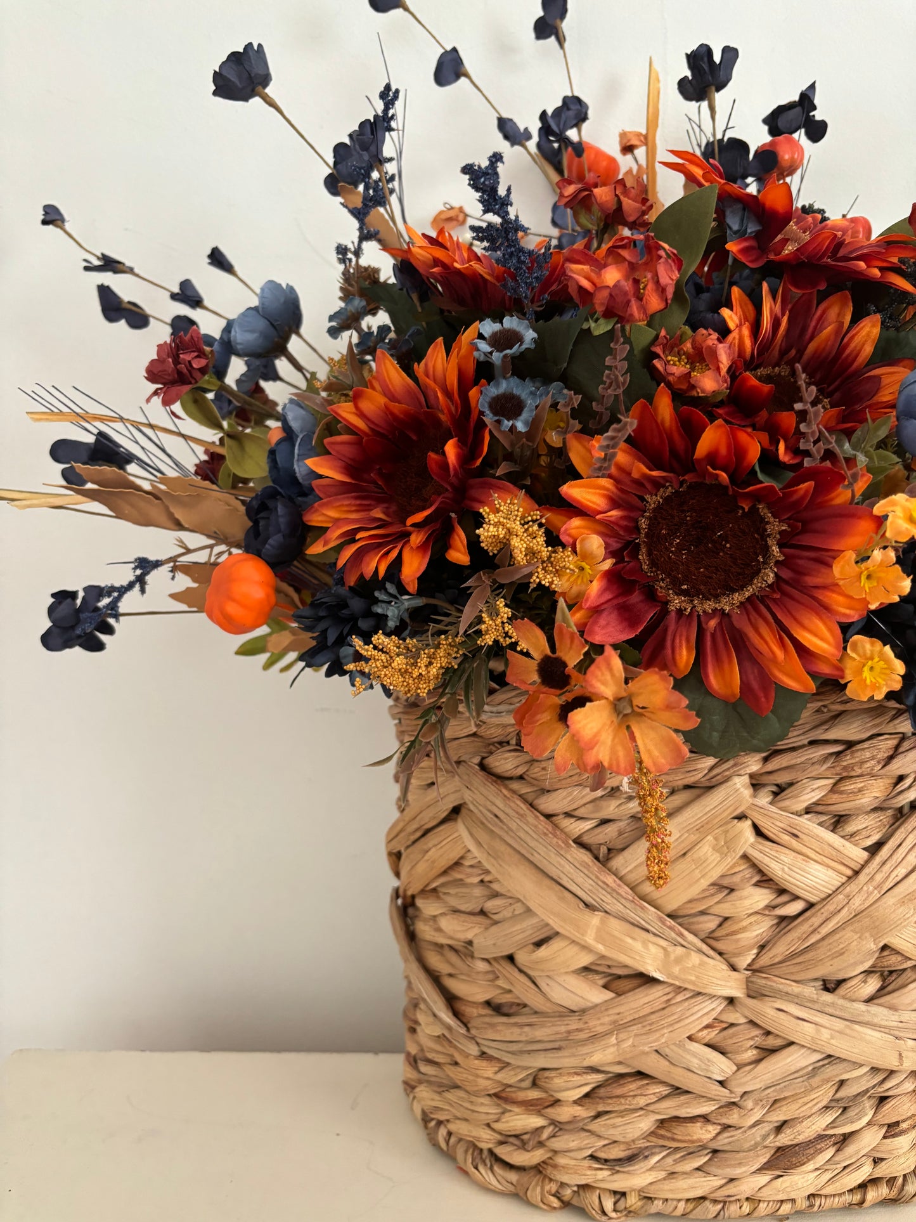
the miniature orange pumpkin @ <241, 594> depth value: 21.0 inches
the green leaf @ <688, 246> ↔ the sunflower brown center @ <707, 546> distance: 5.0 inches
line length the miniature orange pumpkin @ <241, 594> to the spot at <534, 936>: 7.8 inches
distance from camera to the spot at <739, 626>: 20.2 inches
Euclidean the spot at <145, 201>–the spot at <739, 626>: 19.3 inches
